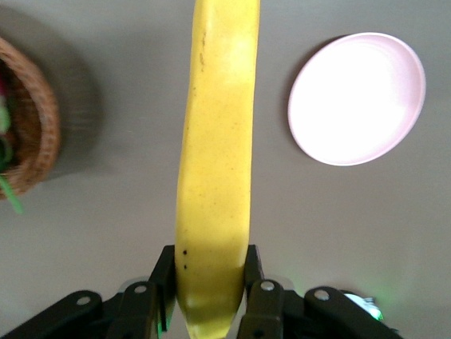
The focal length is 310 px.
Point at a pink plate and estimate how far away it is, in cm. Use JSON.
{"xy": [358, 99], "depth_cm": 45.0}
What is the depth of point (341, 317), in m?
0.096
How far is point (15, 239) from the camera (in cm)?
52.0
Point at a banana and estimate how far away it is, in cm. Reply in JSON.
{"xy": [218, 139], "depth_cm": 13.5}
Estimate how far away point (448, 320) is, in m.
0.724
